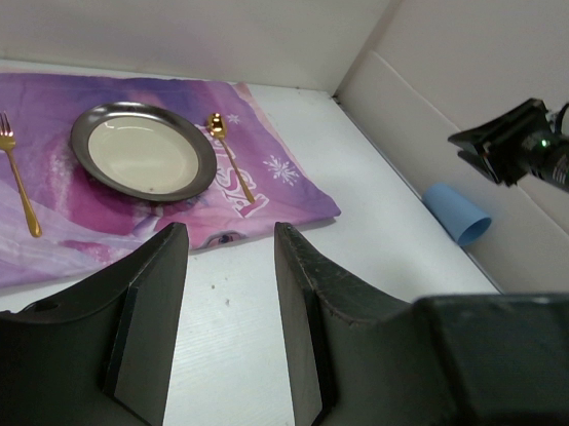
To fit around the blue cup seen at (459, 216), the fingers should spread 7.4cm.
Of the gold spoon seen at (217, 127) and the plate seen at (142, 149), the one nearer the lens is the plate.
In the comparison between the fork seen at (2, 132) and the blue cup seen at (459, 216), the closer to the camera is the fork.
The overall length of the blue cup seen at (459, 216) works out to 14.0cm.
